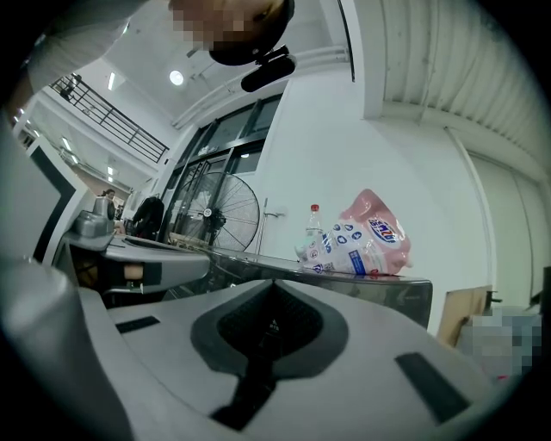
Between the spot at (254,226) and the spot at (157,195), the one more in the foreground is the spot at (254,226).
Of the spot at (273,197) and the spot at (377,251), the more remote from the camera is the spot at (273,197).
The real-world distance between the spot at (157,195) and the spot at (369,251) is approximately three hundred eighty-seven centimetres.
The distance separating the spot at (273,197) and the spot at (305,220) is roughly thirty-seven centimetres.
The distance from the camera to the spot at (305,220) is one hundred centimetres.
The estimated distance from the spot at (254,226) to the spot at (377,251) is eighty-seven centimetres.
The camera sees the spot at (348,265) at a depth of twenty-three centimetres.
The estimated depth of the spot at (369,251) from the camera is twenty-two centimetres.
